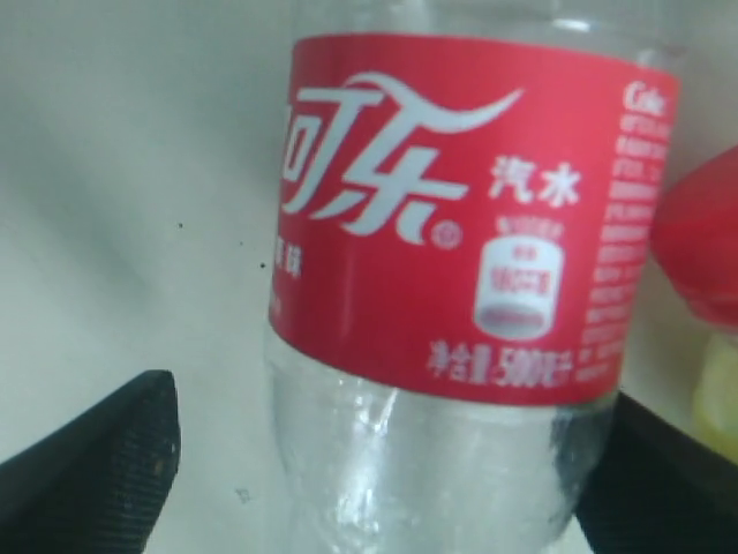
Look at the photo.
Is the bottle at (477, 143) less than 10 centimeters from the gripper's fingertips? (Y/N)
Y.

